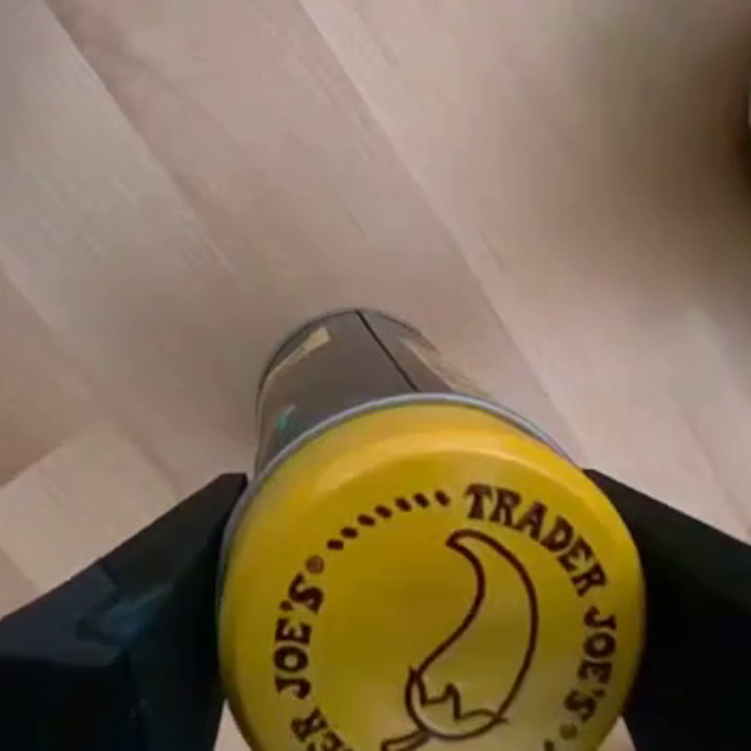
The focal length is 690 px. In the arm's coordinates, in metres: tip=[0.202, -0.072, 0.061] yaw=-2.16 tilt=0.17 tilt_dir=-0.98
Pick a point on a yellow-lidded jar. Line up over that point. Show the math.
Yellow-lidded jar: pixel (425, 581)
Spot straight below the gripper: (405, 501)
Gap right in the image ≈ -0.004 m
Gap up in the image ≈ 0.006 m (measured parallel to the ground, though from here the point appears below the landing spot)
Image right, in the arm's axes = (cos(yaw), sin(yaw)) = (cos(-2.16), sin(-2.16)) = (-0.556, -0.831)
Image up, in the arm's axes = (-sin(yaw), cos(yaw)) = (0.831, -0.556)
Move = gap right * image right + gap up * image up = -0.004 * (-0.556, -0.831) + 0.006 * (0.831, -0.556) = (0.007, 0.000) m
Target = tip + move = (0.202, -0.072) + (0.007, 0.000) = (0.209, -0.072) m
Distance to move = sqrt(0.007^2 + 0.000^2) = 0.007 m
Lined up already (within 0.02 m)? 0.007 < 0.02, so yes
